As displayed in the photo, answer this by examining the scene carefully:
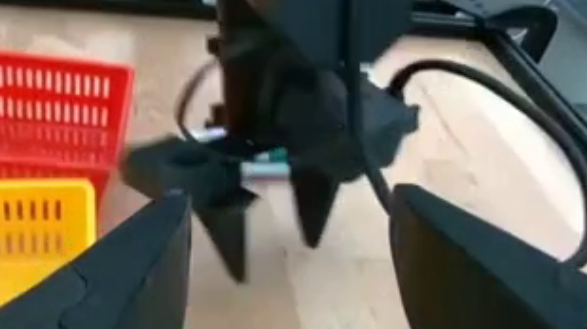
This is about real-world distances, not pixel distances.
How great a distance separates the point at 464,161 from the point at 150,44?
30.1cm

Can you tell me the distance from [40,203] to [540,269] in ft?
1.019

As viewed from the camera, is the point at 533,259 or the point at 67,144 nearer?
the point at 533,259

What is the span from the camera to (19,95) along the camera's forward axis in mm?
431

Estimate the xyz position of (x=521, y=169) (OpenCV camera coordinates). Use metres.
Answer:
(0.192, 0.002, 0.548)

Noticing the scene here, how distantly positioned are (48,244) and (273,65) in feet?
0.565

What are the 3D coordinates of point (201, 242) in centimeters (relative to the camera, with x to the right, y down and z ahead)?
(-6.1, 5.1, 40.3)

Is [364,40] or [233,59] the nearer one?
[364,40]

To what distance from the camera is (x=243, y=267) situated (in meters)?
0.364

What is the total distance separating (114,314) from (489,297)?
0.044 metres

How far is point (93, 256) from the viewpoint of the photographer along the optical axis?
0.076 metres

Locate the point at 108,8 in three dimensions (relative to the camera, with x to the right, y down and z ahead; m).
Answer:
(-0.185, -0.156, 0.587)

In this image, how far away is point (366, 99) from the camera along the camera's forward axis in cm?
30.7

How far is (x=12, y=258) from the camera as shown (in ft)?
1.161

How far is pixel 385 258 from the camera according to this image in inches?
17.02

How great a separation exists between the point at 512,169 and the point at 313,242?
0.730 ft

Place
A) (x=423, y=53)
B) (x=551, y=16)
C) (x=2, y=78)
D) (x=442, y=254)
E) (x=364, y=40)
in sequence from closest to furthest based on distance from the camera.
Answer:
(x=442, y=254) → (x=364, y=40) → (x=2, y=78) → (x=423, y=53) → (x=551, y=16)

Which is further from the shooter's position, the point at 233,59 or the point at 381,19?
the point at 233,59

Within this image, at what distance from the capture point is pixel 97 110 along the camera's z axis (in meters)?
0.447

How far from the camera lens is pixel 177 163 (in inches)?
11.98

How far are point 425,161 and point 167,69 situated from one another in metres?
0.238

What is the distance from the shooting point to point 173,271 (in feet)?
0.284

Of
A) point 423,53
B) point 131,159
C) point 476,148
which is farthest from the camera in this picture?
point 423,53
